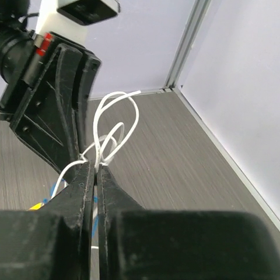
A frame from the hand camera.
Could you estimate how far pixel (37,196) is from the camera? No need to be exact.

52 cm

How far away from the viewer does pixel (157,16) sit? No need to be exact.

74 cm

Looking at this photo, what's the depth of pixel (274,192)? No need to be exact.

65 cm

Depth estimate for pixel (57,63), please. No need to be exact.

21 cm

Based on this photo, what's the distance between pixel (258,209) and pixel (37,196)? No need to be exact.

51 cm

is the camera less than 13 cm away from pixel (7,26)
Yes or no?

no

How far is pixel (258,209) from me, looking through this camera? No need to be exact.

64 cm

